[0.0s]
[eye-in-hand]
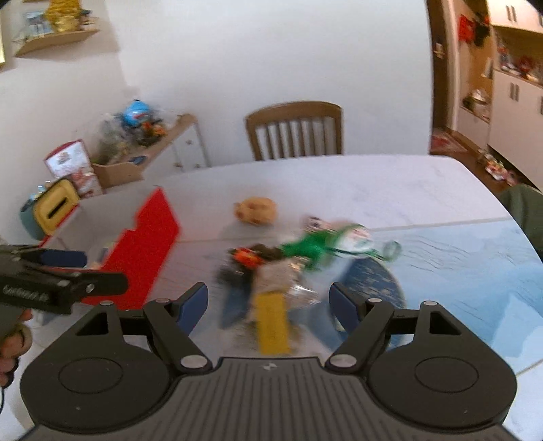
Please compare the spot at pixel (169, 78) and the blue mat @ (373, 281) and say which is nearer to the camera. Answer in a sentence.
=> Comparing how far the spot at pixel (169, 78) and the blue mat @ (373, 281) are from the camera, the nearer is the blue mat @ (373, 281).
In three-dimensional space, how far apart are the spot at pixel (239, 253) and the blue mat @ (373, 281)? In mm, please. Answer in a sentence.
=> Measured point to point, the spot at pixel (239, 253) and the blue mat @ (373, 281) are 194 millimeters apart.
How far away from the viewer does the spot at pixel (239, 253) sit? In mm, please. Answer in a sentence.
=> The spot at pixel (239, 253) sits 364 millimeters from the camera.
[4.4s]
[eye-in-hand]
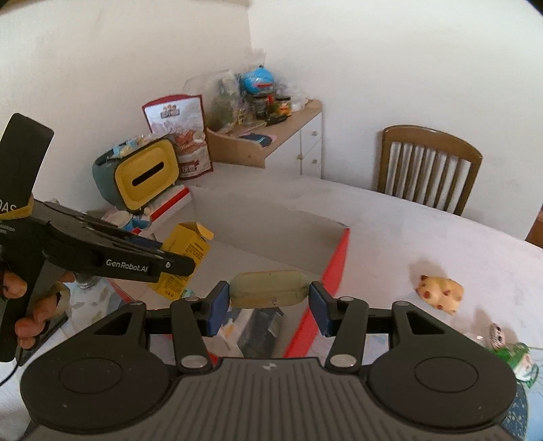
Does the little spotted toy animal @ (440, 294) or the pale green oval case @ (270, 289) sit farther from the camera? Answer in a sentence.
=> Looking at the little spotted toy animal @ (440, 294) and the pale green oval case @ (270, 289), the one further back is the little spotted toy animal.
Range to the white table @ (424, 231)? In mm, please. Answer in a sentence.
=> From the lens, the white table @ (424, 231) is about 438 millimeters away.
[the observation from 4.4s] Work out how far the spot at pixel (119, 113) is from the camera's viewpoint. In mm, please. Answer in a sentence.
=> The distance between the lens and the spot at pixel (119, 113) is 588 millimeters.
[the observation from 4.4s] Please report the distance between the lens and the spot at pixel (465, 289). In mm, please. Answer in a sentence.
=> Looking through the camera, the spot at pixel (465, 289) is about 324 millimeters away.
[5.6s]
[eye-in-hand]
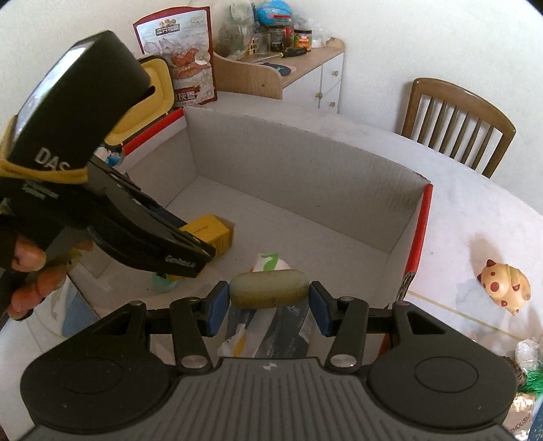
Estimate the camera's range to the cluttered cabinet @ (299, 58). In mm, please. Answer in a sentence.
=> The distance between the lens and the cluttered cabinet @ (299, 58) is 658 millimeters.
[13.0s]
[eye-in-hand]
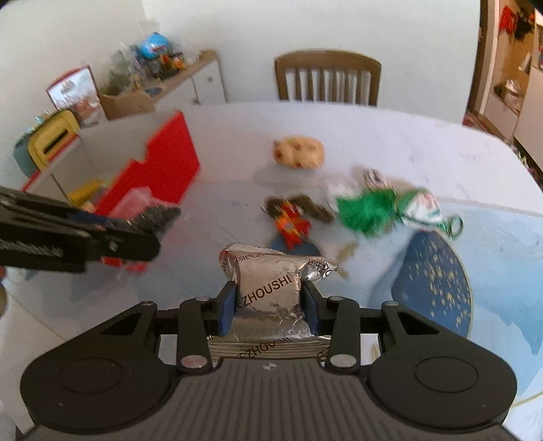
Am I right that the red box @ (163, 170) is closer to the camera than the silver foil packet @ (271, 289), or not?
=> No.
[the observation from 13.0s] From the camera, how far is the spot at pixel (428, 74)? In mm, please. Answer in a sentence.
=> Looking through the camera, the spot at pixel (428, 74) is about 864 millimeters away.
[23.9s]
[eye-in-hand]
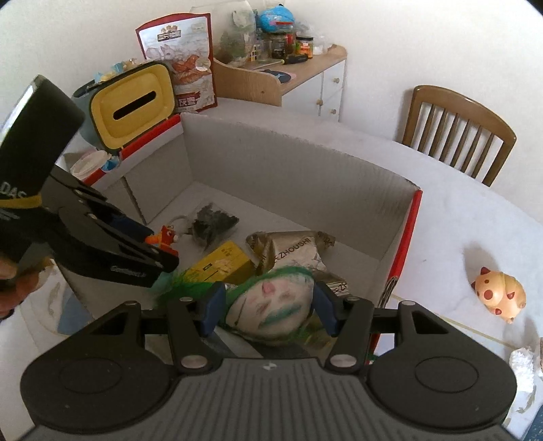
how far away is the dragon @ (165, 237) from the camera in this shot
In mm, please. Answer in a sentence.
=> The picture puts the dragon @ (165, 237) at a depth of 243 millimeters.
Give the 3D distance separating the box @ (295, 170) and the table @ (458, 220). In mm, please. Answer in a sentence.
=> In the real scene, the box @ (295, 170) and the table @ (458, 220) are separated by 260 millimeters, point to point.
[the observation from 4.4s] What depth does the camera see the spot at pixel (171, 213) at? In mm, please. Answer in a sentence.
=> The camera depth at the spot at pixel (171, 213) is 395 millimeters.
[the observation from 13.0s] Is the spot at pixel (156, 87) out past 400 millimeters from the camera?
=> Yes.
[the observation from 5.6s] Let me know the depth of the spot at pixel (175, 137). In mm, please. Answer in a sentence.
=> The spot at pixel (175, 137) sits 274 millimeters from the camera.
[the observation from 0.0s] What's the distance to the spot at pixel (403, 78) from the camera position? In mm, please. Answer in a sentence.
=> Seen from the camera, the spot at pixel (403, 78) lies at a depth of 977 millimeters.
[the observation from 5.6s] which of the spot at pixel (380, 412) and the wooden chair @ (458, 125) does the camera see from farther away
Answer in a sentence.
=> In terms of distance to the camera, between the spot at pixel (380, 412) and the wooden chair @ (458, 125) the larger belongs to the wooden chair @ (458, 125).
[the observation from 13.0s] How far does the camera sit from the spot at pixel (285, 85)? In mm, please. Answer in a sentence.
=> The estimated depth of the spot at pixel (285, 85) from the camera is 977 millimeters.
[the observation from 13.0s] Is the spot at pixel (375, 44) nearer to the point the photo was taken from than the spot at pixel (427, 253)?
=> No.
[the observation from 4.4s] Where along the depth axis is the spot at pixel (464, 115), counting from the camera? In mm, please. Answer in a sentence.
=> The depth of the spot at pixel (464, 115) is 767 millimeters.
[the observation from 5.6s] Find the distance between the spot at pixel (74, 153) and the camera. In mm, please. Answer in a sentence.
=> In camera coordinates, the spot at pixel (74, 153) has a depth of 72 millimeters.
